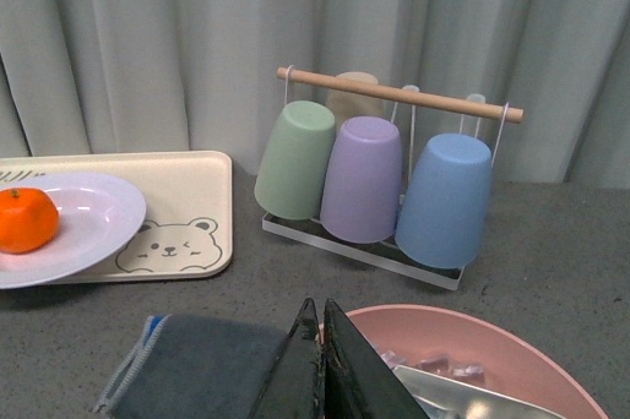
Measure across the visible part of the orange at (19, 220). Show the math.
Actual span ≈ 7.0 cm
Edge pixels: (19, 188), (19, 252)
Span in pixels = 252 - 188 = 64 px
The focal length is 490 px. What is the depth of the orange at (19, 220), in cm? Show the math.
Distance = focal length × actual span / span in pixels = 490 × 7.0 / 64 = 53.6 cm
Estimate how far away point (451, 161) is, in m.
0.40
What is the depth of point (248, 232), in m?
0.58
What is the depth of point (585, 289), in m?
0.50
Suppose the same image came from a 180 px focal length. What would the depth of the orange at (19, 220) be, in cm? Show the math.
Distance = focal length × actual span / span in pixels = 180 × 7.0 / 64 = 19.7 cm
